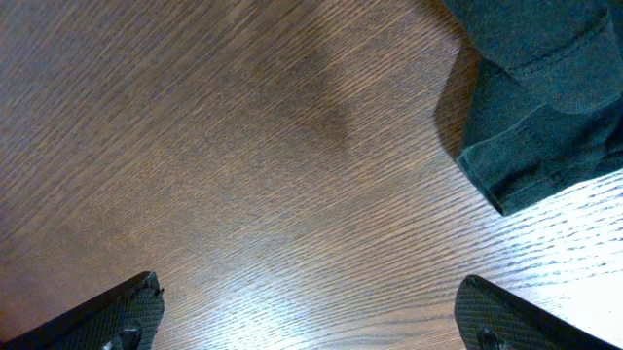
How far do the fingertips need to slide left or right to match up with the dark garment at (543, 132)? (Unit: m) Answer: right by 0.091 metres
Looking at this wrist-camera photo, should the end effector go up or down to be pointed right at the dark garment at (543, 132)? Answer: up
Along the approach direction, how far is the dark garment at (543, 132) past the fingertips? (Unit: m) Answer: 0.046 metres
